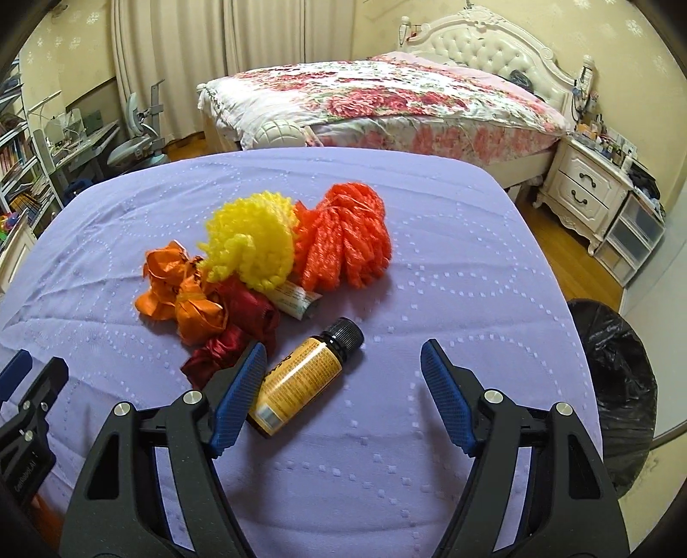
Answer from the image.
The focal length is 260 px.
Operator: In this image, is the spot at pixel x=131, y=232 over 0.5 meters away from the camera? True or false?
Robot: False
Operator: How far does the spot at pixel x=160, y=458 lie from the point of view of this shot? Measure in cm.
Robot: I'd estimate 9.1 centimeters.
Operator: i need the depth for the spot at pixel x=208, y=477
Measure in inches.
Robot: Its depth is about 1.7 inches.
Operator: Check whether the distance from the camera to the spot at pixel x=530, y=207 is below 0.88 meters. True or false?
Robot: False
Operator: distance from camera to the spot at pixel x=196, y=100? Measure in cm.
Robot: It's about 181.4 centimeters away.
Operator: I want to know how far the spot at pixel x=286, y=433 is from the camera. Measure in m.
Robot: It's 0.110 meters away.
